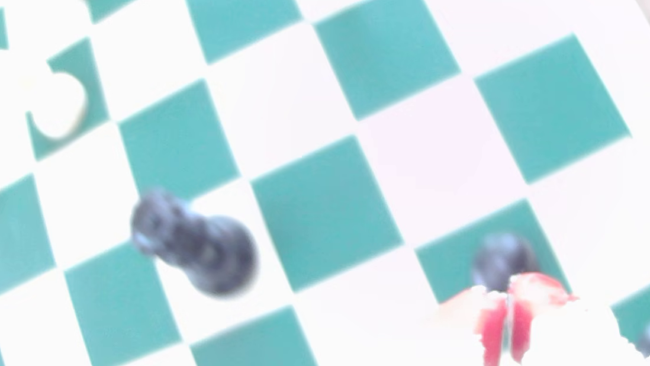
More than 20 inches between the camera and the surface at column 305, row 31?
No.
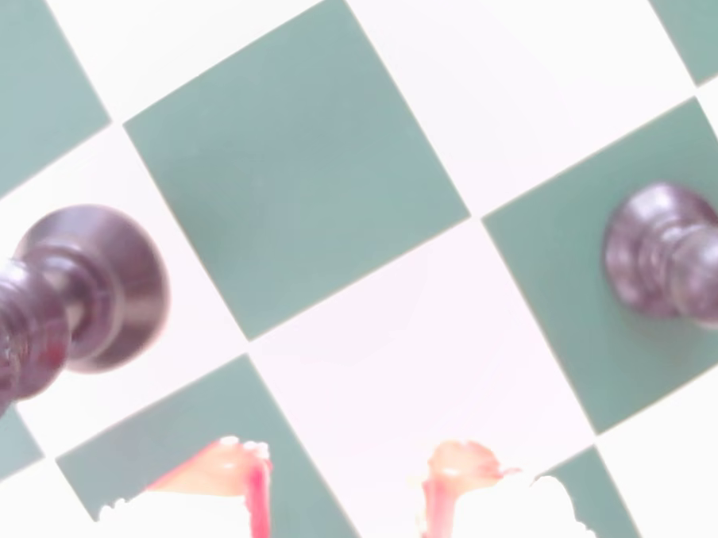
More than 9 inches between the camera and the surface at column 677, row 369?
No.
